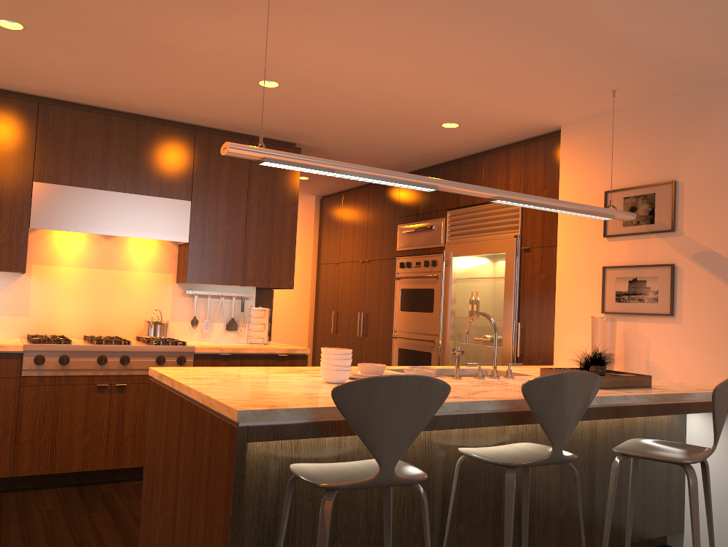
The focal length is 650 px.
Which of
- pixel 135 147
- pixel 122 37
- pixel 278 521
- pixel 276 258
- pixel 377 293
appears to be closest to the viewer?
pixel 278 521

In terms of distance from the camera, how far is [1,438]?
13.0ft

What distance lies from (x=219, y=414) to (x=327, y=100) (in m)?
2.63

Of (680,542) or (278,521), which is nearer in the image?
(278,521)

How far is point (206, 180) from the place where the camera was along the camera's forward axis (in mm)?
4988

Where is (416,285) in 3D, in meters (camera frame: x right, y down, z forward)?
(0.49, 0.11, 6.01)

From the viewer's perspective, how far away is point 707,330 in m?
3.53

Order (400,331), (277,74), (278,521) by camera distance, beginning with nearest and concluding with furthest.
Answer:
(278,521) → (277,74) → (400,331)

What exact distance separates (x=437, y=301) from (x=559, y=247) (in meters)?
1.48

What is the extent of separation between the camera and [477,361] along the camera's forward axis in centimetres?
521

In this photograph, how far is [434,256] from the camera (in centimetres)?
580

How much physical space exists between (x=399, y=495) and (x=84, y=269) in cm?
326

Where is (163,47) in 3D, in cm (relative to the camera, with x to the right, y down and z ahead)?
(-108, -121, 348)

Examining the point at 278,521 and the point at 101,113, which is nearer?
the point at 278,521

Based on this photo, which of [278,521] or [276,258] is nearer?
[278,521]

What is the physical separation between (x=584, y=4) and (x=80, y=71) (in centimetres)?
289

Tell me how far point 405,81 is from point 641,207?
1619 millimetres

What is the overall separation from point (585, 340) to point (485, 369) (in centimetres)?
77

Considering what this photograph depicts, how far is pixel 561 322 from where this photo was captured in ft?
14.5

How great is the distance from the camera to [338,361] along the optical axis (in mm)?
2763

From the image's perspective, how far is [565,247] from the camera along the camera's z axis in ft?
14.6

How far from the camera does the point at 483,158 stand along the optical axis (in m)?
5.32

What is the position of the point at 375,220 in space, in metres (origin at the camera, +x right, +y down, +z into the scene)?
(0.12, -0.55, 6.76)
